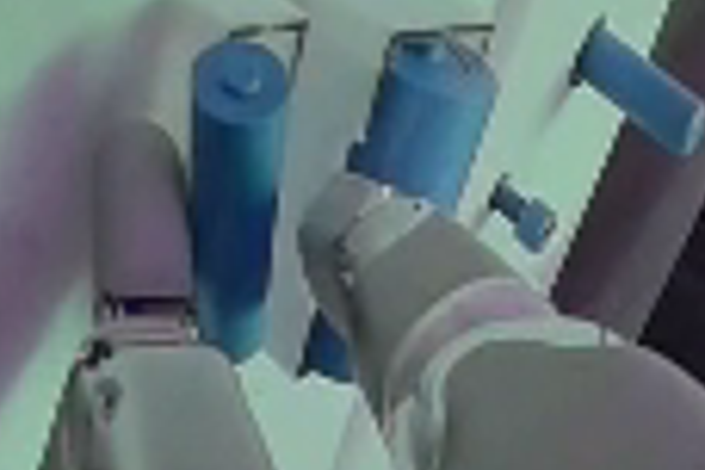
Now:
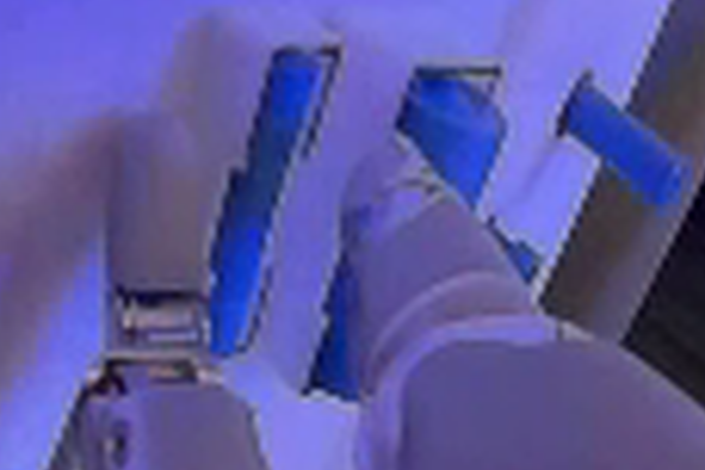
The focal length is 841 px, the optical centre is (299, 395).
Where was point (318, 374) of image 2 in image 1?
[311, 357]
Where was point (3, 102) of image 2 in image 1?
out of view
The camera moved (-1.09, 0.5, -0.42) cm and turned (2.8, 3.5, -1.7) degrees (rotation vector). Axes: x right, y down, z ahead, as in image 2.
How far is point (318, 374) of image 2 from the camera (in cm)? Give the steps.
Same point in image 1: (311, 357)
Lens distortion: too large to triangulate
Depth ≈ 18.2 cm
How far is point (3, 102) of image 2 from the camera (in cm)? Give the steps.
Same point in image 1: out of view, so can't triangulate
Depth ≈ 10.7 cm
